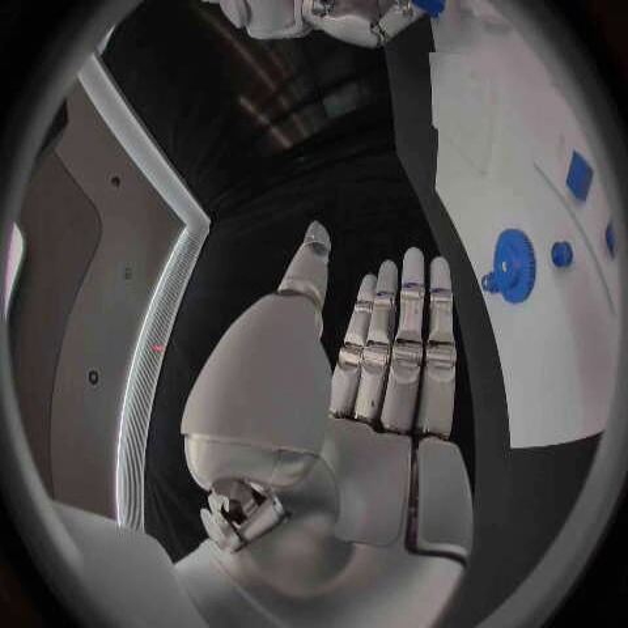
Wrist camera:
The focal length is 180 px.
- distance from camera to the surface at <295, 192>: 1.21 m.
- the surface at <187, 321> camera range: 1.21 m.
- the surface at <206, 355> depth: 0.98 m.
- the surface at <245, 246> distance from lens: 1.21 m.
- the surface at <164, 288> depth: 1.24 m.
